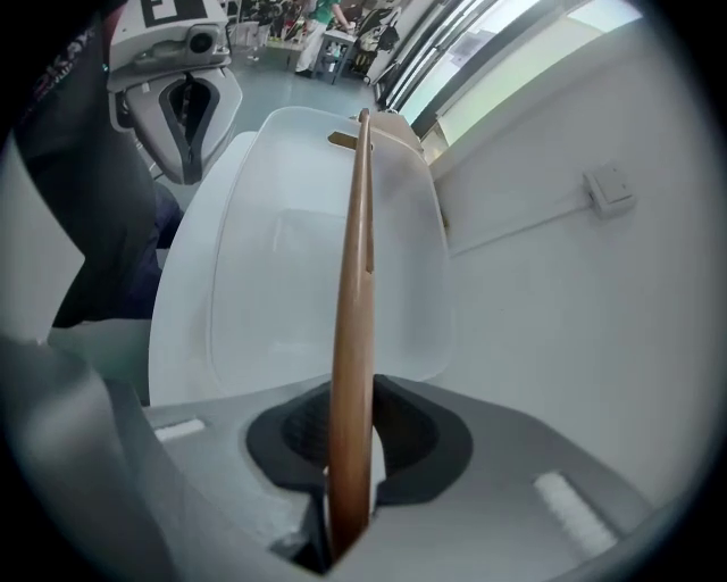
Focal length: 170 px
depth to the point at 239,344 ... 30 centimeters
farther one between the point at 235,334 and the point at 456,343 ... The point at 456,343
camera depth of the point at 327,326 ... 39 centimeters
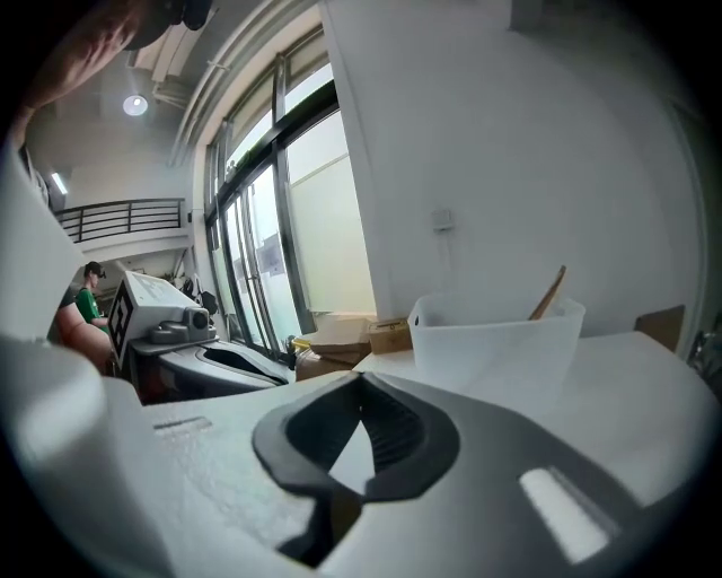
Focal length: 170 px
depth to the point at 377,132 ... 71 centimeters
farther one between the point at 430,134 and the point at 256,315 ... The point at 256,315
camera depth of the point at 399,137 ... 67 centimeters
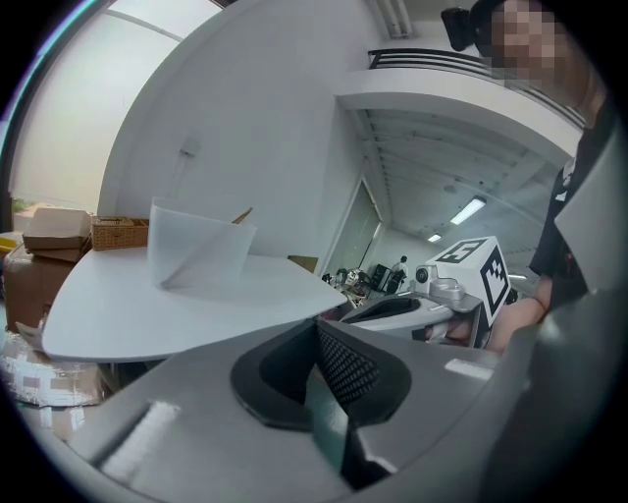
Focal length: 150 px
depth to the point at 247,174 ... 88 centimeters
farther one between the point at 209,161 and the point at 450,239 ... The point at 450,239
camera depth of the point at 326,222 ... 195 centimeters
